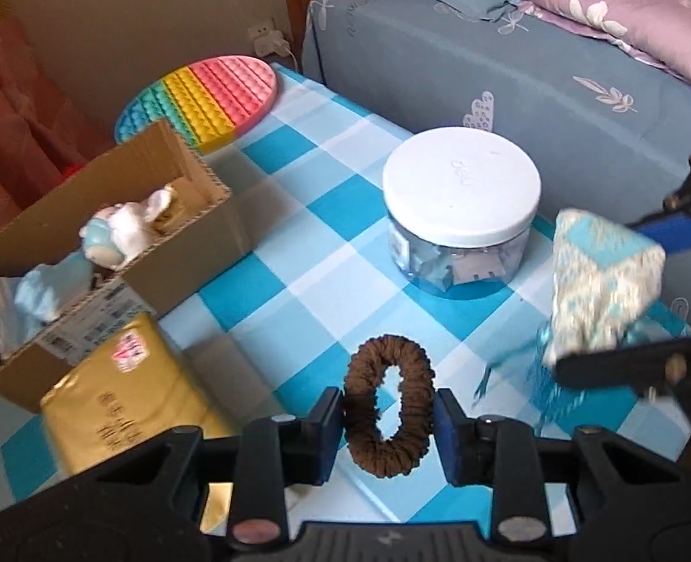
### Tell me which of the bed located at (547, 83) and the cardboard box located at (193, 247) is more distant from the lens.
bed

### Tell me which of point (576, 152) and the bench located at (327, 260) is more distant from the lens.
point (576, 152)

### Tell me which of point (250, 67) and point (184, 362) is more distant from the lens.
point (250, 67)

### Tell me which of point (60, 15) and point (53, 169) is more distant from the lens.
point (60, 15)

